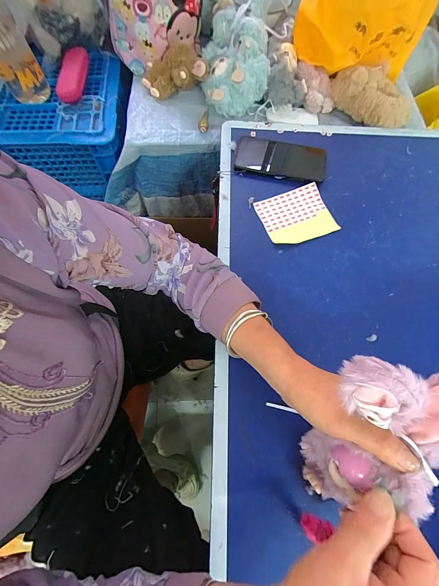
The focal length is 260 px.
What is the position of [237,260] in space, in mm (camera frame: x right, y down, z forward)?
(28, -52, 424)

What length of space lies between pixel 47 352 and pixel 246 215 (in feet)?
1.151

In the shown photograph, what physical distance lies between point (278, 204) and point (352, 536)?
0.430m

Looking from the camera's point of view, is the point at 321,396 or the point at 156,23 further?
the point at 156,23

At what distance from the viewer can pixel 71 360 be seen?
28.5 cm

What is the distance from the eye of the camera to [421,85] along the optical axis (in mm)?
1015

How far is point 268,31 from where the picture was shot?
1.768 ft

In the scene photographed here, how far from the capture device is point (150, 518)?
382 millimetres

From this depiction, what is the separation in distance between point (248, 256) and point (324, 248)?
128mm

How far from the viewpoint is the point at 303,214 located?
1.518 feet

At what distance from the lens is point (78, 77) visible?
1.760ft

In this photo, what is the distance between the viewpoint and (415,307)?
412 mm

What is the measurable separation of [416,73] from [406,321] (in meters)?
1.128

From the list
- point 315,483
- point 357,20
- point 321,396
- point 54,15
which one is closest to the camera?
point 321,396

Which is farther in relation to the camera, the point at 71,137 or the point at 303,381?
the point at 71,137

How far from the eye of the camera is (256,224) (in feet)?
1.475

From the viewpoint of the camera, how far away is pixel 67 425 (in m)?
0.306

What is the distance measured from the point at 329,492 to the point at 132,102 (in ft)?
2.377

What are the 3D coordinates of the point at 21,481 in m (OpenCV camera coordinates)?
(-0.187, 0.178, 0.249)

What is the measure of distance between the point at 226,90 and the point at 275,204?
265mm

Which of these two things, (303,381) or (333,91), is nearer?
(303,381)

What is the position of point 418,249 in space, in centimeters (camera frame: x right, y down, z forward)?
(33.8, -7.4, 44.9)

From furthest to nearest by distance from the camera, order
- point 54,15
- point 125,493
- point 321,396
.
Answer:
1. point 54,15
2. point 125,493
3. point 321,396
